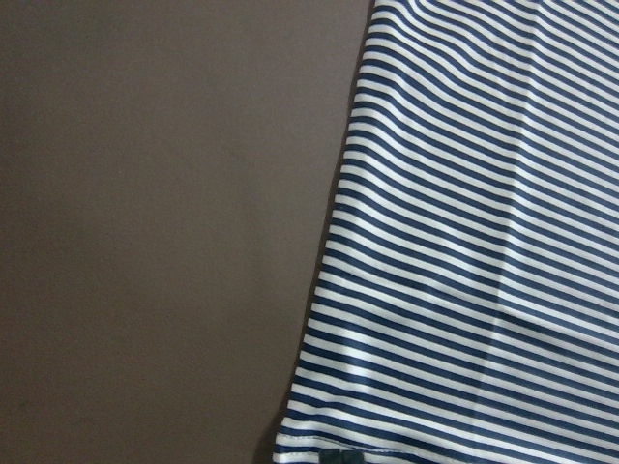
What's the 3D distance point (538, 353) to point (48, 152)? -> 21.6 cm.
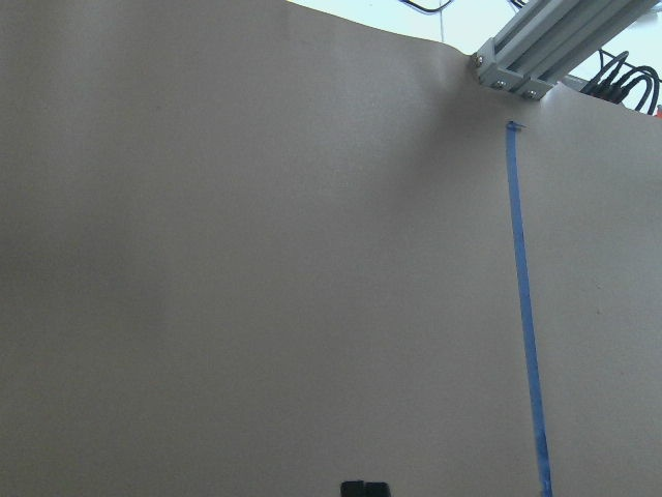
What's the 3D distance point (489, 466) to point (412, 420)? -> 6.2 cm.
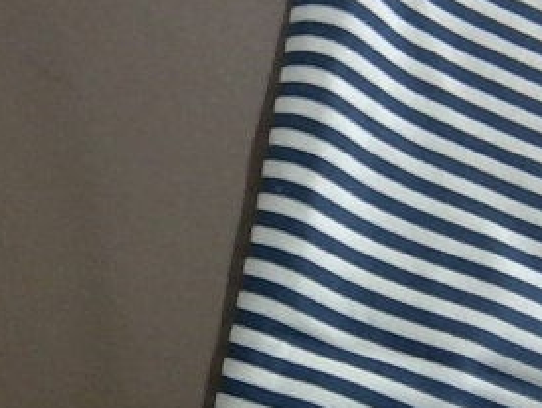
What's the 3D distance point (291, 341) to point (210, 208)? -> 2.9 cm.
